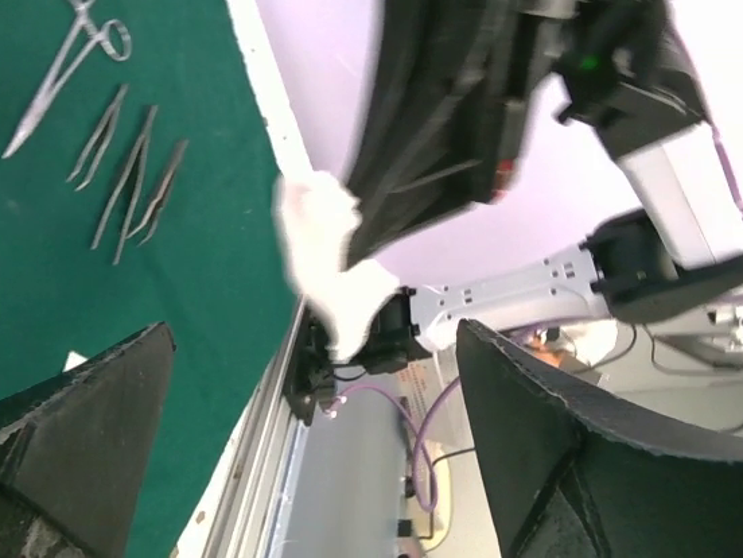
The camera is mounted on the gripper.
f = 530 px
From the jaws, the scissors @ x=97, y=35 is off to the left as seen in the photo.
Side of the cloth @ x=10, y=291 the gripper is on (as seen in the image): right
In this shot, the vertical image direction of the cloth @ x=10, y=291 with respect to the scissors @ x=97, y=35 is down.
